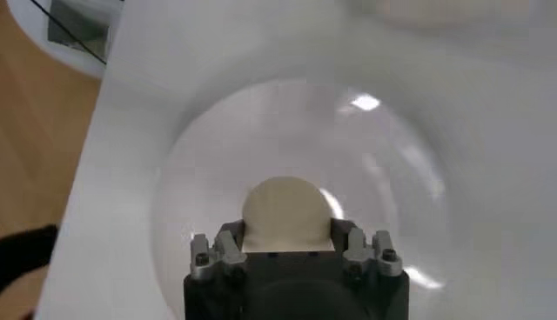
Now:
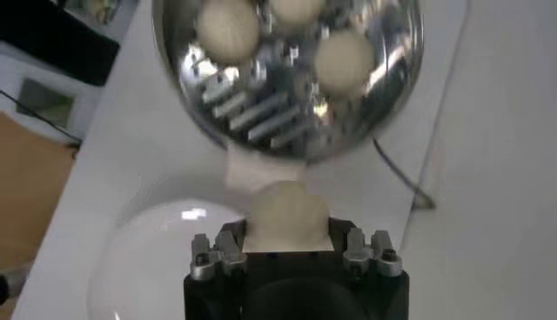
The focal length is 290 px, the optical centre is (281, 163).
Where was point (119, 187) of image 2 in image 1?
[185, 65]
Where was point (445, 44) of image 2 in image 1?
out of view
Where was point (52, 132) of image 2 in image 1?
[90, 63]
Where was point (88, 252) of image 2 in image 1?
[148, 162]
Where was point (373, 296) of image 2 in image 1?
on the gripper
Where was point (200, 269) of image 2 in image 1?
on the gripper
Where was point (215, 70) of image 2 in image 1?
out of view
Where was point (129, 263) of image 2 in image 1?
[207, 177]
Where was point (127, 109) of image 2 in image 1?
out of view
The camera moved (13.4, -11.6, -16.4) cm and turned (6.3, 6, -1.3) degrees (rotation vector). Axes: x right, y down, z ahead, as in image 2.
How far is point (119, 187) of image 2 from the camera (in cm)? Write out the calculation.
In image 1: (185, 65)
Lens distortion: small
With the camera's turn undone = (185, 65) rotated by (-6.3, -6, 1.3) degrees = (156, 94)
Shift in y = 94 − 187 = -93 px
Pixels from centre = 94 − 163 = -69 px
Depth = (focal length × move down − pixels from centre × move ahead) / shift = (290 × (-11.6) − (-69) × (-16.4)) / (-93) = (-3364 − 1131.6) / (-93) = -4495.6 / (-93) = 48.3 cm
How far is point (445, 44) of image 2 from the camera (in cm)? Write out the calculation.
In image 1: out of view, so can't triangulate
Depth ≈ 56.5 cm
